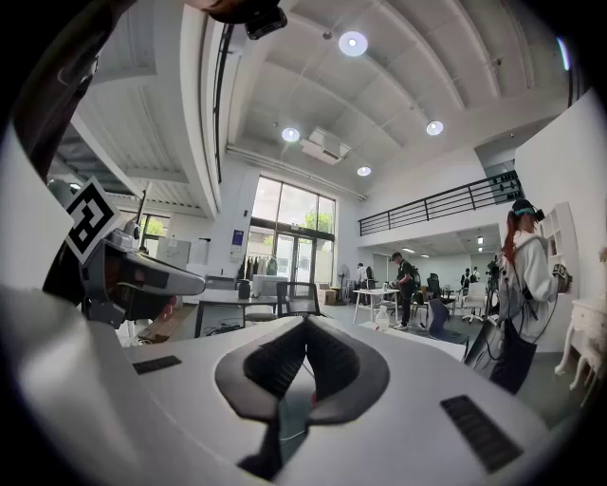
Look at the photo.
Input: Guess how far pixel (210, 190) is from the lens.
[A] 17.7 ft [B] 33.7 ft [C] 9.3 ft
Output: C
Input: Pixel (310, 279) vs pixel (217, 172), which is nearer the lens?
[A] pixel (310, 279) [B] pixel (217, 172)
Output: B
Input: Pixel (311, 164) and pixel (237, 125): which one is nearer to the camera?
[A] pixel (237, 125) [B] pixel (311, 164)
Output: A
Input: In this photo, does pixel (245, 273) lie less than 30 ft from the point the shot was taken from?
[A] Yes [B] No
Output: A
